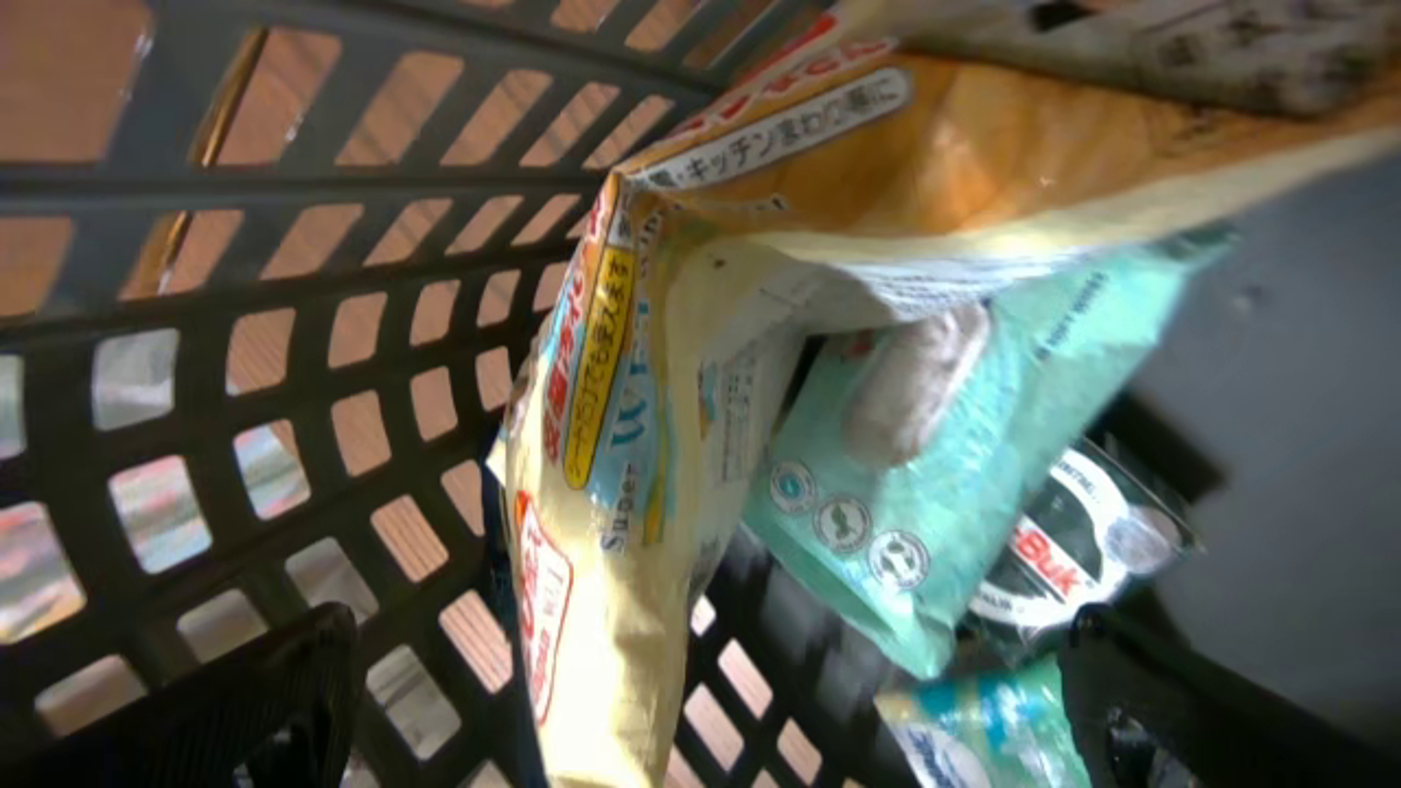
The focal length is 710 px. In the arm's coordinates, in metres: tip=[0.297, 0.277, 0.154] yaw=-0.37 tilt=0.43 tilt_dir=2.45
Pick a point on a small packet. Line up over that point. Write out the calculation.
Small packet: at (1102, 535)
Spot straight below the gripper: (846, 430)
Offset right in the picture ≈ 0.061 m
Offset up in the picture ≈ -0.028 m
Picture right, in the arm's axes = (cos(yaw), sin(yaw)) = (cos(-0.37), sin(-0.37)) = (0.932, -0.362)
Picture up, in the arm's axes = (-sin(yaw), cos(yaw)) = (0.362, 0.932)
Move = offset right * picture right + offset up * picture up = 0.061 * (0.932, -0.362) + (-0.028) * (0.362, 0.932) = (0.047, -0.048) m
Target = tip + move = (0.297, 0.277) + (0.047, -0.048) = (0.344, 0.229) m
Distance to move = sqrt(0.047^2 + (-0.048)^2) = 0.067 m
Lined up already (within 0.02 m)? 0.067 >= 0.02, so no
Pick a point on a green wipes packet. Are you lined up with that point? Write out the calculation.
Green wipes packet: at (946, 403)
Spot straight below the gripper: (846, 430)
Offset right in the picture ≈ 0.022 m
Offset up in the picture ≈ 0.011 m
Picture right, in the arm's axes = (cos(yaw), sin(yaw)) = (cos(-0.37), sin(-0.37)) = (0.932, -0.362)
Picture up, in the arm's axes = (-sin(yaw), cos(yaw)) = (0.362, 0.932)
Move = offset right * picture right + offset up * picture up = 0.022 * (0.932, -0.362) + 0.011 * (0.362, 0.932) = (0.024, 0.002) m
Target = tip + move = (0.297, 0.277) + (0.024, 0.002) = (0.321, 0.279) m
Distance to move = sqrt(0.024^2 + 0.002^2) = 0.024 m
Lined up (within 0.02 m)? 0.024 >= 0.02, so no
